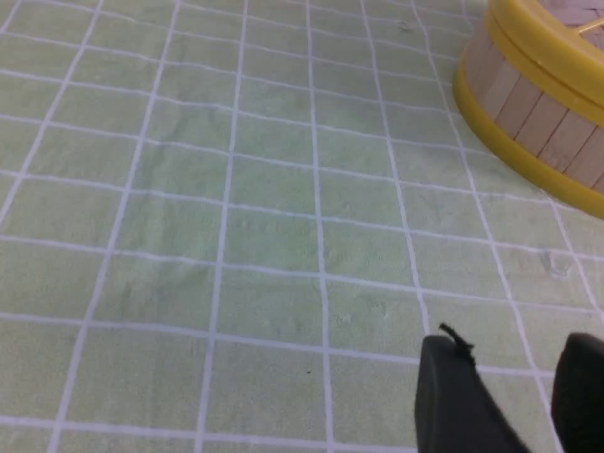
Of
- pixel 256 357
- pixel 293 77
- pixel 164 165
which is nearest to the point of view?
pixel 256 357

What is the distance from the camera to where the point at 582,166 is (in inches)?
13.22

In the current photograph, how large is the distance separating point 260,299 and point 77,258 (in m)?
0.08

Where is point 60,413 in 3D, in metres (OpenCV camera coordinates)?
(-0.084, 0.065, 0.197)

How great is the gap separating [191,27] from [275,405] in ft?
0.92

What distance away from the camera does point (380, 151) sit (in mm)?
345

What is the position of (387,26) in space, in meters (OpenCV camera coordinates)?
(0.068, -0.160, 0.461)

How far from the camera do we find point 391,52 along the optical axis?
0.43 m

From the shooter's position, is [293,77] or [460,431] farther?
[293,77]

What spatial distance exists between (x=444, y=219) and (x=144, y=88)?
0.19 meters

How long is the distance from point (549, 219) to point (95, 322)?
0.26m

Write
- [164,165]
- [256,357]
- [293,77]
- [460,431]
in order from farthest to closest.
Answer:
1. [293,77]
2. [164,165]
3. [256,357]
4. [460,431]

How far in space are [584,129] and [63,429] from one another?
300 mm

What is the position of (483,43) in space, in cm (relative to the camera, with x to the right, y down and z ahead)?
(11.8, -11.9, 37.7)

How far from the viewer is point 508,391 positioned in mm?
247

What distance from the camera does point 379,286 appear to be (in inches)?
10.69

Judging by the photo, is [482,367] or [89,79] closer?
[482,367]

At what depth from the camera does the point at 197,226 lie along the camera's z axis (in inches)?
10.68

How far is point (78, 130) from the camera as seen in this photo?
29.7 centimetres

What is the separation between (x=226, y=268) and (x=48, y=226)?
0.265 ft

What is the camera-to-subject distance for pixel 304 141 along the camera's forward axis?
335 mm

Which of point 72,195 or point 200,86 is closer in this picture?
point 72,195

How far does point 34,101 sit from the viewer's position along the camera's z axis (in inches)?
12.00
